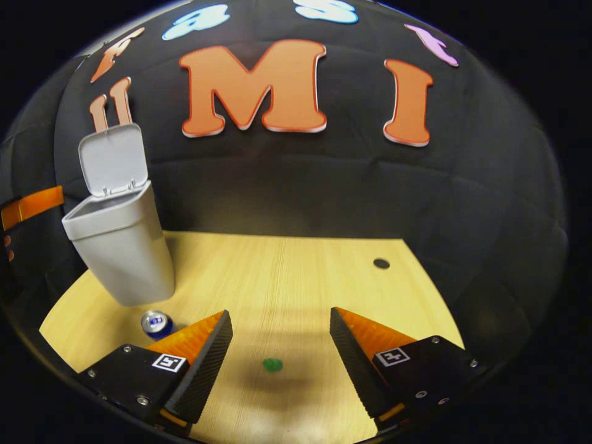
Find which of the small green paper near column 272, row 364 and the spot at column 311, row 295 lies farther from the camera.
The spot at column 311, row 295, I'd say.

What's the distance from my viewpoint to the bin near column 121, row 246 in centimeters? A rough figure will do.
I'd estimate 26 cm.

In terms of depth, which comes first from the camera: the bench near column 296, row 271 or the pop can near column 156, row 323?
The pop can, it seems.

If you measured straight from the spot at column 250, row 318 to the bin near column 121, row 246 with a ruler, what would you get in centimeters? A rough figure will do.
30 cm

